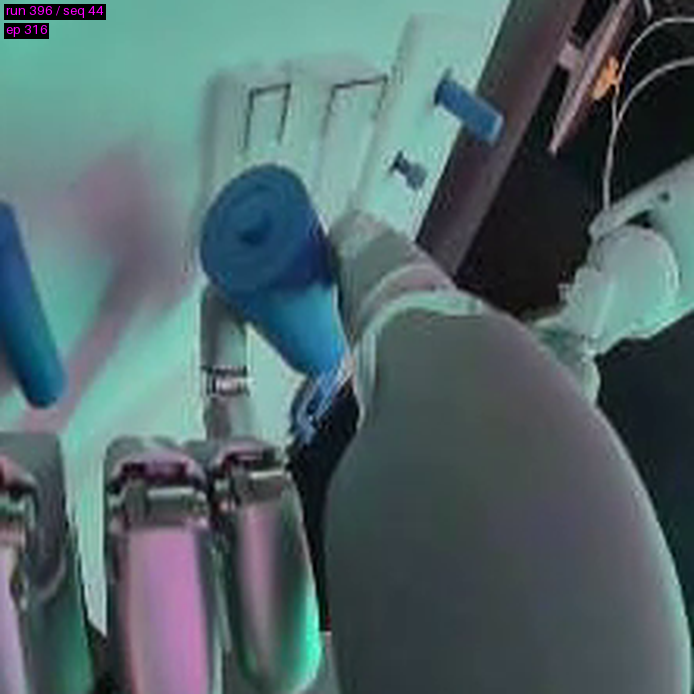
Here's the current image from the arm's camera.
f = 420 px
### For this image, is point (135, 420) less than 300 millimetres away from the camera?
Yes.

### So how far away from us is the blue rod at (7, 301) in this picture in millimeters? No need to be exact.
Approx. 77 millimetres.

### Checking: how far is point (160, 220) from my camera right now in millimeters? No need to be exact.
Approx. 130 millimetres.

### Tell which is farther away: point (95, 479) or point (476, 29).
Point (476, 29).

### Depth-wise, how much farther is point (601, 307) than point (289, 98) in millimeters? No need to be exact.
Approx. 226 millimetres.

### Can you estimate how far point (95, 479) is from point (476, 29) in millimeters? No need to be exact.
Approx. 315 millimetres.

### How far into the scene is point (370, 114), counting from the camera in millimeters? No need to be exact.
Approx. 169 millimetres.

